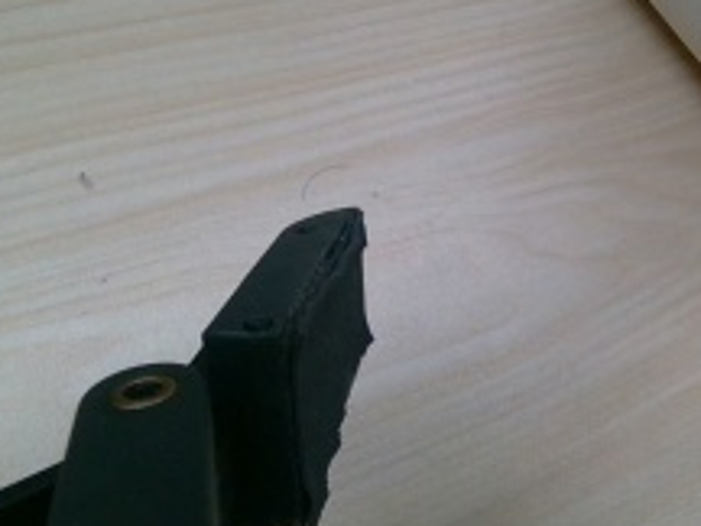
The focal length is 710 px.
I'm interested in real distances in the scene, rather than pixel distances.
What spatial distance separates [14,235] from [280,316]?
124 mm

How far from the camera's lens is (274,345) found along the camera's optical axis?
0.07m

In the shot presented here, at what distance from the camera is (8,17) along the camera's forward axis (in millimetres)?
215

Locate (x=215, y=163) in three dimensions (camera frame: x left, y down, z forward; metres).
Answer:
(0.033, -0.025, 0.187)

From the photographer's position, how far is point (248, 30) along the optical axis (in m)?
0.21

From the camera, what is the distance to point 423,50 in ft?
0.68

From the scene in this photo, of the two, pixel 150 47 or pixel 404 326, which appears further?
pixel 150 47

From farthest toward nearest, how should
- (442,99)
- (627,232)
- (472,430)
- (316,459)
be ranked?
(442,99), (627,232), (472,430), (316,459)

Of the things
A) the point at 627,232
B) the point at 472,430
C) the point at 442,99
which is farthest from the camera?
the point at 442,99

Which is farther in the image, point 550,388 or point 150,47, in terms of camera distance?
point 150,47

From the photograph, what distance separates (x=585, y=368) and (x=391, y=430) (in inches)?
1.80

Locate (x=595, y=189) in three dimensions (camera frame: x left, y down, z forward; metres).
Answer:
(-0.065, -0.019, 0.178)

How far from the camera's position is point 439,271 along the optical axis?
0.17 metres

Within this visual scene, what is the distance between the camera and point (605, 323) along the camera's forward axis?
159mm

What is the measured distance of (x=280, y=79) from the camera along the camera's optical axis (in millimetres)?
201

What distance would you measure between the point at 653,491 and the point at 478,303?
0.183 feet

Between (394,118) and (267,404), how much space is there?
5.16 inches

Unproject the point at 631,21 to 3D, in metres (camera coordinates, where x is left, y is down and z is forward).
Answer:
(-0.089, -0.078, 0.211)

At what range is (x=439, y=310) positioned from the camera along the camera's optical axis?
0.16 m

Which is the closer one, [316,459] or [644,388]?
[316,459]

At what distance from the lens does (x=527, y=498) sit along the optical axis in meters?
0.14
